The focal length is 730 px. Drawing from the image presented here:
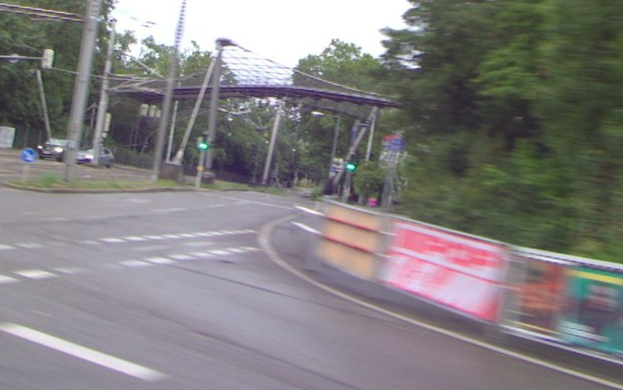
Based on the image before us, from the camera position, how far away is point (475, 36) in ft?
64.7

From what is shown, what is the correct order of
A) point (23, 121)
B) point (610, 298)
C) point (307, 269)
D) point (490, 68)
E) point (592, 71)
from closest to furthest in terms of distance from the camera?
point (610, 298)
point (307, 269)
point (592, 71)
point (490, 68)
point (23, 121)

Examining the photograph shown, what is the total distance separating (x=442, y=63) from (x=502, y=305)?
50.7 ft

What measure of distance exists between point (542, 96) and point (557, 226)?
308cm

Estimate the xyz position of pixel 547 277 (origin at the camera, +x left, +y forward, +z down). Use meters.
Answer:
(-2.56, 8.19, 0.86)

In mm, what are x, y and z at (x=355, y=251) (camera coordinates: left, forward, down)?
(-644, 10983, 809)

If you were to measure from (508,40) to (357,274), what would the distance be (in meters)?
12.4

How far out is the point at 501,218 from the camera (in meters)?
17.4

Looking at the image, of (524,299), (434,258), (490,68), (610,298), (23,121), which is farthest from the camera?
(23,121)

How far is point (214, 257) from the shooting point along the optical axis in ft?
39.9

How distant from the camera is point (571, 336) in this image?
26.1 ft

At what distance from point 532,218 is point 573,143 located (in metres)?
2.65

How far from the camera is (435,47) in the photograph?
20.0m

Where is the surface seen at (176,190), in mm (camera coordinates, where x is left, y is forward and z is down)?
(6183, 32642, -215)

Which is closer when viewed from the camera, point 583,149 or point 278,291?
point 278,291

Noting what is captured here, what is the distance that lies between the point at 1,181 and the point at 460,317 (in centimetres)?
1737

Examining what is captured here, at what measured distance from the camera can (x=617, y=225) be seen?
13.7 meters

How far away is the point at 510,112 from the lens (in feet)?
67.3

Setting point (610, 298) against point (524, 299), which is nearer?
point (610, 298)

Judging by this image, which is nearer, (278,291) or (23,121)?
(278,291)

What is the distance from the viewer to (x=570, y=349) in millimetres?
7954

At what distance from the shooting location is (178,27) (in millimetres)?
32248

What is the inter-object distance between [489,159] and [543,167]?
4.80ft
